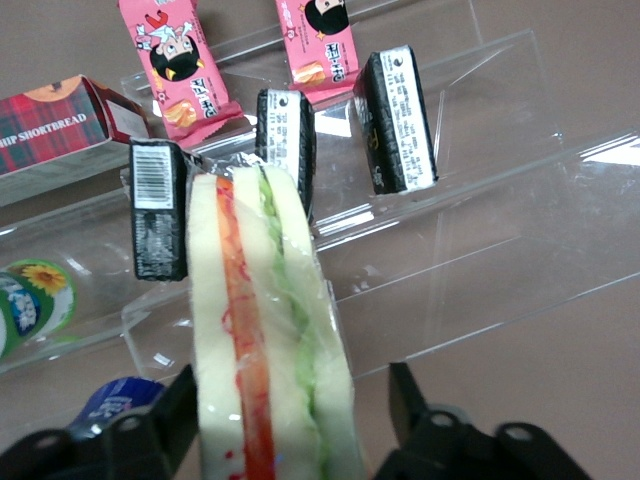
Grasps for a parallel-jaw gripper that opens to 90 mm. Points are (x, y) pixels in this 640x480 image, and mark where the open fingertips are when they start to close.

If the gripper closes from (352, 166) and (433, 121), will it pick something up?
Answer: Yes

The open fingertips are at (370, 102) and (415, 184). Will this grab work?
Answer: No

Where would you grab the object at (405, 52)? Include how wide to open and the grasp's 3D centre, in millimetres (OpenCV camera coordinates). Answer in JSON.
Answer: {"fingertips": [[349, 148], [432, 129]], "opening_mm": 51, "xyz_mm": [40, -61, 230]}

